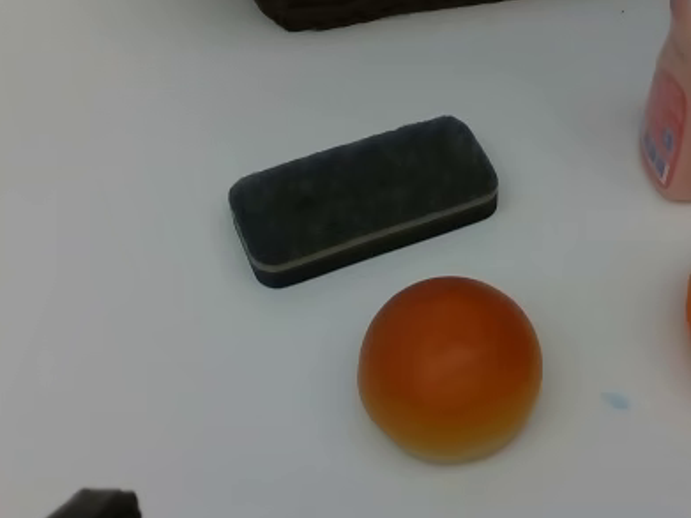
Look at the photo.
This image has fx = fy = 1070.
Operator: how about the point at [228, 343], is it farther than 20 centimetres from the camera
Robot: yes
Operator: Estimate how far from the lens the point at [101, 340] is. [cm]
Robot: 40.5 centimetres
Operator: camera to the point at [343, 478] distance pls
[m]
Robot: 0.364 metres
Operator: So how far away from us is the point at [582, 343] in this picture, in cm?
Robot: 39.2 centimetres
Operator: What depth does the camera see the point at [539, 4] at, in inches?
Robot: 20.4 inches
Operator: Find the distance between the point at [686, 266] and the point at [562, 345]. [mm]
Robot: 64 millimetres
